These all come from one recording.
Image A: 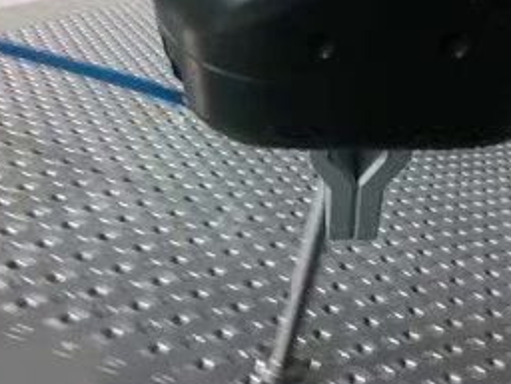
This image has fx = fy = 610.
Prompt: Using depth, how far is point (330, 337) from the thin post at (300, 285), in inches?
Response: Just about 2.4 inches.

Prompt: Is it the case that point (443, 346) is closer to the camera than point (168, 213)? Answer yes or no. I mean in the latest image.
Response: Yes

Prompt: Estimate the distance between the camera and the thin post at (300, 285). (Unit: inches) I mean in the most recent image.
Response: Looks like 8.9 inches.

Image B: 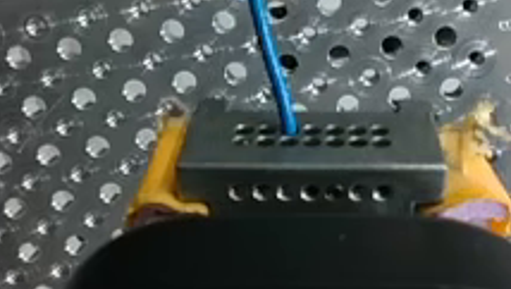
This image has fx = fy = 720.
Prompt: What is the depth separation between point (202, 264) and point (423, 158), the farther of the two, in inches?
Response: Approximately 1.2 inches.

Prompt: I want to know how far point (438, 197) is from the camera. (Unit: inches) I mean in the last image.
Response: Looks like 4.4 inches.

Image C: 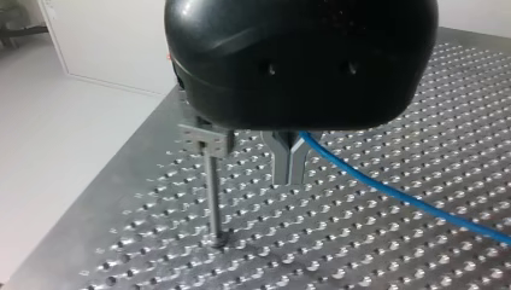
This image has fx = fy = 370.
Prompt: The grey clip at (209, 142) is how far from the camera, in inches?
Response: It's 8.6 inches away.

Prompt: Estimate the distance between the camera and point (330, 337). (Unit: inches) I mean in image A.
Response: Roughly 10.8 inches from the viewpoint.

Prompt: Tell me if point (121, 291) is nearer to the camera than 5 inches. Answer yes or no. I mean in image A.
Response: No

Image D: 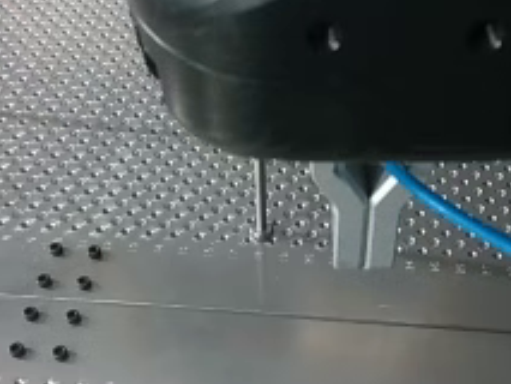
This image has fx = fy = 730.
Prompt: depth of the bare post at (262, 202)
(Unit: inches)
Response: Its depth is about 22.4 inches.

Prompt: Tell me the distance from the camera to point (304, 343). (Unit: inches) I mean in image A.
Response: Maybe 10.6 inches.

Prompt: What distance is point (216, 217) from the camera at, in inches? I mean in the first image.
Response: 13.8 inches.

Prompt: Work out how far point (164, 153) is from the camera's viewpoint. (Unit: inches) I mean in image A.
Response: Roughly 16.2 inches from the viewpoint.

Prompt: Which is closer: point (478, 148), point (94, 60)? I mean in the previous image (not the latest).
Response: Point (478, 148), by the look of it.

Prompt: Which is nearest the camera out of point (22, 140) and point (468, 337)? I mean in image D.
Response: Point (468, 337) is the nearer one.

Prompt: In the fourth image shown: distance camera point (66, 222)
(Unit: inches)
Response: 23.9 inches, roughly.

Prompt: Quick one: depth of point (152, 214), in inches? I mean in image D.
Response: Approximately 24.0 inches.

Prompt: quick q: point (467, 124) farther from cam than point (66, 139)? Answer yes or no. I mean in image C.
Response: No

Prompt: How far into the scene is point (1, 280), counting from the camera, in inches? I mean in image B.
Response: Looks like 12.4 inches.

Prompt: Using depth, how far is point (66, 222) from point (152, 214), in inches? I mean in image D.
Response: It comes to 2.7 inches.

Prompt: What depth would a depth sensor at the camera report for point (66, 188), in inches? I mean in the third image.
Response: Roughly 48.6 inches.

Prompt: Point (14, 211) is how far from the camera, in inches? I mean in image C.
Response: Depth: 45.4 inches.

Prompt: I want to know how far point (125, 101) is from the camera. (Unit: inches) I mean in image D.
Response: Estimated at 27.9 inches.

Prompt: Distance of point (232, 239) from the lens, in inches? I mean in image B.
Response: It's about 3.4 inches away.

